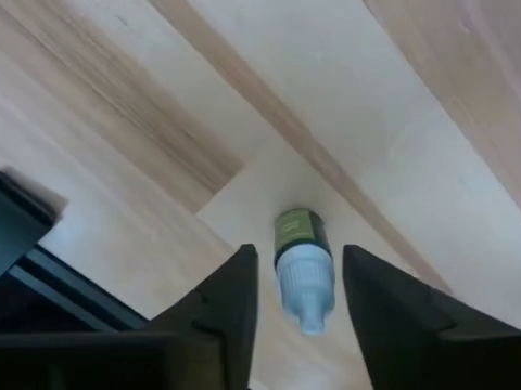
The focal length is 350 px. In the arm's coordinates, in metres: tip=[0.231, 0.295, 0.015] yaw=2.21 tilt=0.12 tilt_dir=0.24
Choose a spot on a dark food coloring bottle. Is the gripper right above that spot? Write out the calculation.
Dark food coloring bottle: at (303, 252)
Spot straight below the gripper: (300, 256)
Gap right in the image ≈ 0.001 m
Gap up in the image ≈ 0.004 m
Image right, in the arm's axes = (cos(yaw), sin(yaw)) = (cos(2.21), sin(2.21)) = (-0.597, 0.803)
Image up, in the arm's axes = (-sin(yaw), cos(yaw)) = (-0.803, -0.597)
Move = gap right * image right + gap up * image up = 0.001 * (-0.597, 0.803) + 0.004 * (-0.803, -0.597) = (-0.004, -0.002) m
Goal = tip + move = (0.231, 0.295) + (-0.004, -0.002) = (0.227, 0.293) m
Length of the move = sqrt((-0.004)^2 + (-0.002)^2) = 0.004 m
Lined up (within 0.02 m)? 0.004 < 0.02, so yes
